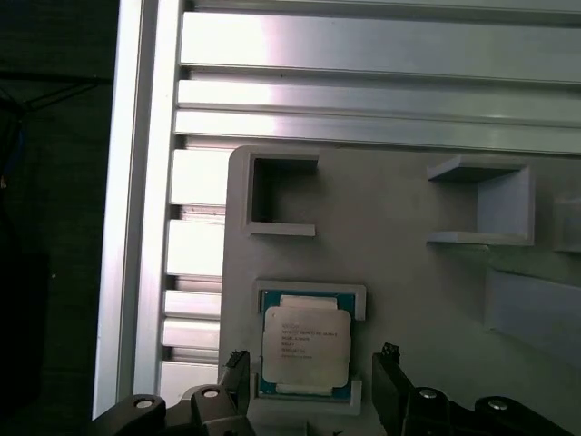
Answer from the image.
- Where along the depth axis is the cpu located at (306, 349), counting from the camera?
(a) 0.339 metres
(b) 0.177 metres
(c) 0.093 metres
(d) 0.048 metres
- (b)
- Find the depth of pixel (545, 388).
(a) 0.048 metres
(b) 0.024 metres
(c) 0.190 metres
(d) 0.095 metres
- (c)
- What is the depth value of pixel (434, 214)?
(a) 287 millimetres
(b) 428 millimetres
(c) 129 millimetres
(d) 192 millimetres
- (d)
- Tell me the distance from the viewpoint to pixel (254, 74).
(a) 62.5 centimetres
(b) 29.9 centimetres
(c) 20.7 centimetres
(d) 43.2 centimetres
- (c)
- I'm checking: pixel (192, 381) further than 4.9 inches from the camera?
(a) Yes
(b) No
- (a)
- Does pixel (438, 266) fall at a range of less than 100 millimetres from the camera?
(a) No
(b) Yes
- (a)
